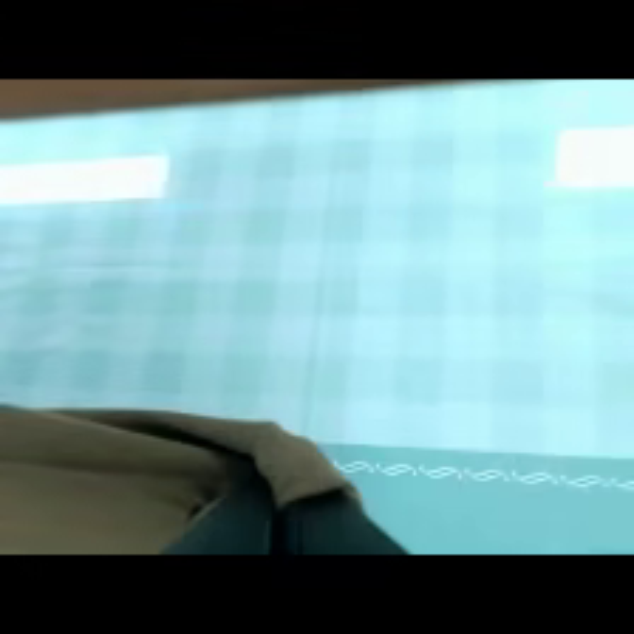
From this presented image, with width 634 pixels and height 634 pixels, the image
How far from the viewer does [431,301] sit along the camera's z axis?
0.574 meters

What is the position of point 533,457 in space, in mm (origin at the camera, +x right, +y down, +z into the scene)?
(204, 83, 514)

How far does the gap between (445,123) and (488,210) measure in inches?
4.12

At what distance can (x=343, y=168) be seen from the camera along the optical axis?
0.640 meters

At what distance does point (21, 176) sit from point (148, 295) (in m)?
0.237

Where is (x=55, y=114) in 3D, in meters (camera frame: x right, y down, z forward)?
(-0.256, -0.277, 0.756)

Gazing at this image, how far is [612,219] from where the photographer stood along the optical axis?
1.831ft

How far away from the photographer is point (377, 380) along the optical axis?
0.563 meters

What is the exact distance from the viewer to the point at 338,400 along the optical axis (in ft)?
1.855

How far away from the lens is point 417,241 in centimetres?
59.7

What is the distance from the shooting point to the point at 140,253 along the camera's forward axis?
66.2cm

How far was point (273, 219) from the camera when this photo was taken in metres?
0.640

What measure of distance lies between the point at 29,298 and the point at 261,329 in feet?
0.831

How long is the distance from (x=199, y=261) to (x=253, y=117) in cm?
17.3

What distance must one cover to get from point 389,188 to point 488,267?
12.4 centimetres

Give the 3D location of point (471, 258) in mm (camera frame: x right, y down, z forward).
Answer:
(175, -83, 580)

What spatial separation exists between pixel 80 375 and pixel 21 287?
0.419 ft

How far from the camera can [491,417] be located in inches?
20.90
